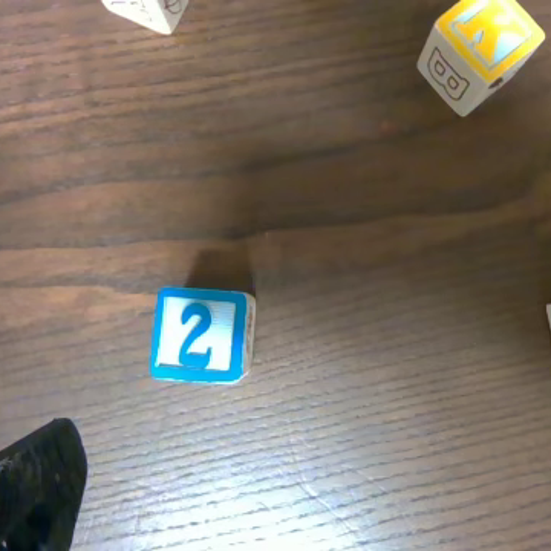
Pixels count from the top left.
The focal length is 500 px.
How much reach is still needed along the approach axis to get level with the yellow-faced cube at pixel [487, 35]? In mm, please. Roughly is fine. Return JSON.
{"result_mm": 126}

Looking at the image, does the yellow-faced cube at pixel [487, 35] sit to the right of the end effector? Return JSON.
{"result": true}

